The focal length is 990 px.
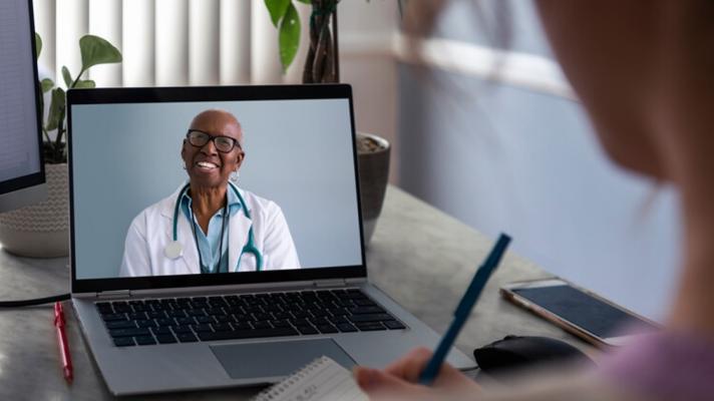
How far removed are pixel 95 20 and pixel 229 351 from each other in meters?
2.12

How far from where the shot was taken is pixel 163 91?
123 centimetres

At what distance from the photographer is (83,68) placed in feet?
4.58

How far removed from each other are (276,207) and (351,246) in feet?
0.37

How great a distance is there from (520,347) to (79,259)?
52cm

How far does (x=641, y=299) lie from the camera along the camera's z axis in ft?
8.22

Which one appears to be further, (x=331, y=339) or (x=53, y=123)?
(x=53, y=123)

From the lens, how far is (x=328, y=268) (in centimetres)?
124

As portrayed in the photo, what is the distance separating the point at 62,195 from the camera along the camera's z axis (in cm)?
134

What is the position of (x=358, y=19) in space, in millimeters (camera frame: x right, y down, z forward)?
(5, -608, 3340)

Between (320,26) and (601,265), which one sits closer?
(320,26)

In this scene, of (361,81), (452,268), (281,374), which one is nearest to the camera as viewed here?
(281,374)

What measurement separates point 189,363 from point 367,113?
255cm

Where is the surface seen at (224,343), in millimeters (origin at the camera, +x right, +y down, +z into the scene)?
(-139, 150, 1044)

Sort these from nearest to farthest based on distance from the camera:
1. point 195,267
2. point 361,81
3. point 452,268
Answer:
1. point 195,267
2. point 452,268
3. point 361,81

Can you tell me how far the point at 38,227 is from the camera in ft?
4.40

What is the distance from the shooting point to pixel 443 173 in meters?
3.33

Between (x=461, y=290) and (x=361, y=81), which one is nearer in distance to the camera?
(x=461, y=290)

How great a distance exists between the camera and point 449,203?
3.32m

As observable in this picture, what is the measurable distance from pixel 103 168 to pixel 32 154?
0.10 m

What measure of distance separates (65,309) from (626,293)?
1.69m

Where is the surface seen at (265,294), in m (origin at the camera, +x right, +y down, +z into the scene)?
(-0.11, 0.11, 1.19)

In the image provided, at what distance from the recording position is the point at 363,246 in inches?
49.8
